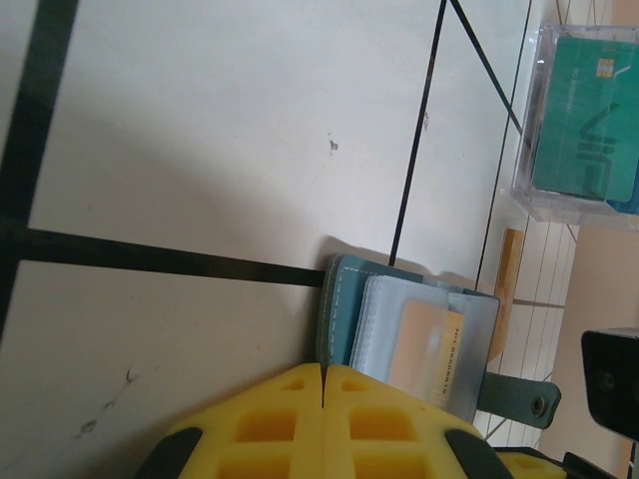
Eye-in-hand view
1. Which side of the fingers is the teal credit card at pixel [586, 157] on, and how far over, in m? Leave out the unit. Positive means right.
0.143
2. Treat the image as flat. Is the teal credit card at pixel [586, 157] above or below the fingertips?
above
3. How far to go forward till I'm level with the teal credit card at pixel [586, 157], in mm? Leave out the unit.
141
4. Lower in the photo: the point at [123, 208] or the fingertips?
the fingertips
